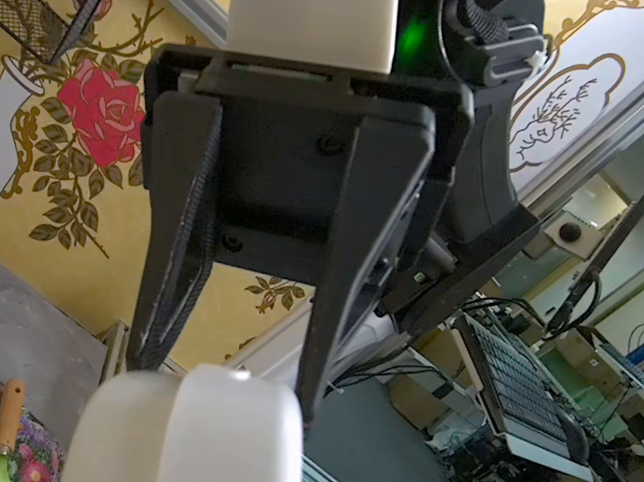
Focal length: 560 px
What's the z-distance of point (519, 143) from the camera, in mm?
836 mm

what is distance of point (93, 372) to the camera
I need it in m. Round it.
0.67 m

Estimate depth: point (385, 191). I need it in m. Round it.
0.17 m

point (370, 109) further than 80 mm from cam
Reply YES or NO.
YES

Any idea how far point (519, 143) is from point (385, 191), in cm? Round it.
71 cm

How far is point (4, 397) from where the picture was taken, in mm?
492 mm

